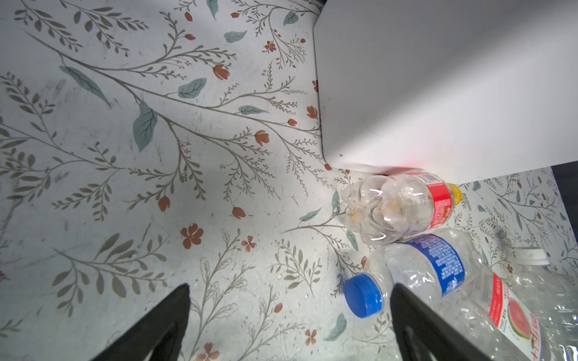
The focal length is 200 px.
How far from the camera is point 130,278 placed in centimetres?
13.7

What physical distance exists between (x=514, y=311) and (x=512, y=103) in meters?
0.242

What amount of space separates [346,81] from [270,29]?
0.406ft

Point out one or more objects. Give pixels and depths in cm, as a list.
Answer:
- blue-capped bottle (438, 262): 18.8 cm

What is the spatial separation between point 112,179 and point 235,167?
0.292 ft

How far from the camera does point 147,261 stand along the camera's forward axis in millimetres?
143

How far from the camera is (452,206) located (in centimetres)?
20.9

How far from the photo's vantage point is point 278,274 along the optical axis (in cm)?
17.8

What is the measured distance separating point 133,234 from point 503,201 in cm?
56.8

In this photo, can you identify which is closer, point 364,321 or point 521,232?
point 364,321

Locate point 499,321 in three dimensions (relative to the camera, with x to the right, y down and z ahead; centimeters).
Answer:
(22.4, 14.1, 21.6)

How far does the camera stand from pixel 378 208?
6.99 inches

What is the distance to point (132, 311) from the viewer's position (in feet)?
0.439

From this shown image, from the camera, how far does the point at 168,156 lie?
0.166 metres

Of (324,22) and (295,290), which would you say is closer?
(295,290)

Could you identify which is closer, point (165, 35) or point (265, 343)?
point (265, 343)

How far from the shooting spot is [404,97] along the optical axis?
0.136 m

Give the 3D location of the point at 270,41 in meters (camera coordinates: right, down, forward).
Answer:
(-0.023, -0.156, 0.242)
